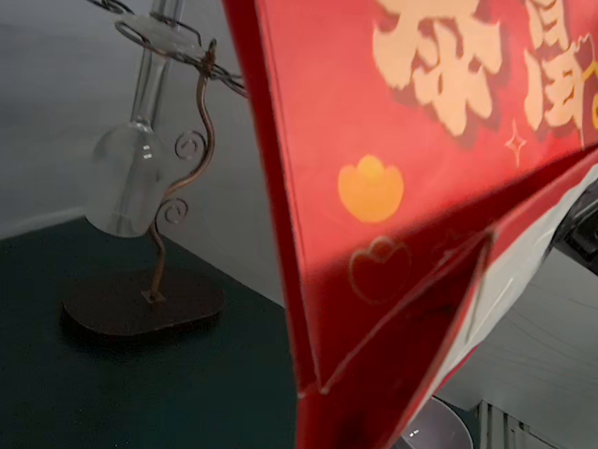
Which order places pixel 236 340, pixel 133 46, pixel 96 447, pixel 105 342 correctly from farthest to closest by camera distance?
pixel 133 46 → pixel 236 340 → pixel 105 342 → pixel 96 447

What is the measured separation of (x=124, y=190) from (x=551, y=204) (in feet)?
1.35

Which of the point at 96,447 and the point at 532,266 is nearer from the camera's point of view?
the point at 532,266

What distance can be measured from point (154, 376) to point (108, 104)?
0.43 meters

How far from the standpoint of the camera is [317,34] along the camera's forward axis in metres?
0.10

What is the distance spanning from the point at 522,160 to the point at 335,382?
0.340 ft

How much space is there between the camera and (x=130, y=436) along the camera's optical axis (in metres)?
0.47

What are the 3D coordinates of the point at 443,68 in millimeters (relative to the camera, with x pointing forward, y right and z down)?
(130, 41, -40)

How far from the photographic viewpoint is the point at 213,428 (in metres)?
0.51

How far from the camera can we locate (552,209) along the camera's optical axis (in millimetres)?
126

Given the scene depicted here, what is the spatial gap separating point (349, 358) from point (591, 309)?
0.70m

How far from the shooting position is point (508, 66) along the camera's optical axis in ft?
0.50

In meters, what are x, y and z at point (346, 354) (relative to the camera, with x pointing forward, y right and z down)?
(0.103, 0.011, 0.028)

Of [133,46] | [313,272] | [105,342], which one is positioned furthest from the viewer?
[133,46]

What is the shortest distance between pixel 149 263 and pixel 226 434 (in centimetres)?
32.5

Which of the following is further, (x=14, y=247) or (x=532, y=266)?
(x=14, y=247)

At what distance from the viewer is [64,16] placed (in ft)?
2.18

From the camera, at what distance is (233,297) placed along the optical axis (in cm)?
74.8

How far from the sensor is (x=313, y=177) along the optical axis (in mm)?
100

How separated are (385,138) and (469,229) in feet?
0.13

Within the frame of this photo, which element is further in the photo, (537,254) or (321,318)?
(537,254)

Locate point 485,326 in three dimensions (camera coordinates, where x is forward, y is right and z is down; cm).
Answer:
(12.2, 5.3, 2.7)

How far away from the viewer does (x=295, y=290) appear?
0.324ft
